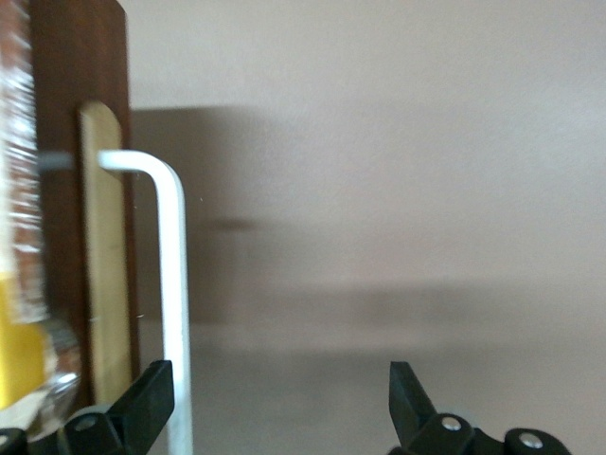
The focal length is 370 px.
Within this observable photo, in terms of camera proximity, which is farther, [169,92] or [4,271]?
[169,92]

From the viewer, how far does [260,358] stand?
1.017ft

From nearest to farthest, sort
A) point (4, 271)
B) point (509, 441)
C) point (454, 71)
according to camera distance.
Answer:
1. point (509, 441)
2. point (4, 271)
3. point (454, 71)

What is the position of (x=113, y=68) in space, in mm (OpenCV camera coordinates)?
(-91, -77, 171)

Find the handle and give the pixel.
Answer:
(170, 284)

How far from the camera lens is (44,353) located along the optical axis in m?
0.134

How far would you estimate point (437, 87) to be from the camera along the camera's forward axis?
0.294m

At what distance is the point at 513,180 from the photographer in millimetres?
297

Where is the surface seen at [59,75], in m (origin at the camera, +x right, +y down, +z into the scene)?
(-0.095, -0.060, 0.140)

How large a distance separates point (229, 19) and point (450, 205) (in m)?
0.233

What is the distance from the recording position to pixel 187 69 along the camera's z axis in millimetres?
296

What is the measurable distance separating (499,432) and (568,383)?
0.234 ft

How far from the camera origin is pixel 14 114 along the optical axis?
0.124 m

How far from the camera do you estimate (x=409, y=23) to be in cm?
29.1

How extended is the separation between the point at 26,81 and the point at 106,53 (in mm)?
51

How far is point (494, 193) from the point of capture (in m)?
0.298

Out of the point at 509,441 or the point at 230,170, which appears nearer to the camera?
the point at 509,441

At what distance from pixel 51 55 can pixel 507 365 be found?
363 mm
